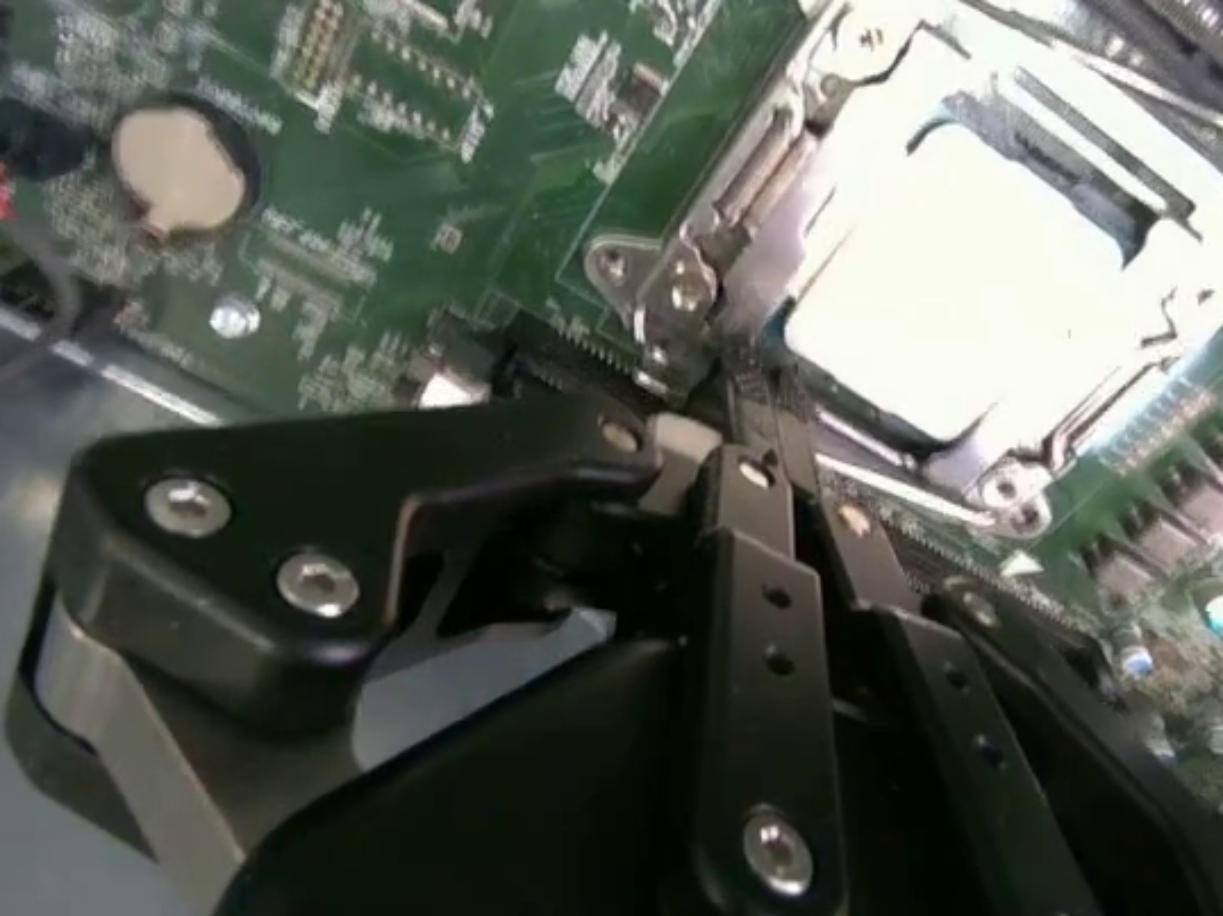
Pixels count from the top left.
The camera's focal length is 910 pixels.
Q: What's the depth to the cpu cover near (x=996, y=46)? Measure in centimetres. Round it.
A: about 13 cm
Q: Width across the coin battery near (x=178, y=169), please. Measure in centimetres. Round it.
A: about 2 cm
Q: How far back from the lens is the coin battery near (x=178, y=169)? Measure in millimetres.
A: about 141 mm
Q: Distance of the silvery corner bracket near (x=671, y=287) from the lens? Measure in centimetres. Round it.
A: about 15 cm
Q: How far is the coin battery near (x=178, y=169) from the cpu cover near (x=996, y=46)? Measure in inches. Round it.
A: about 5 in
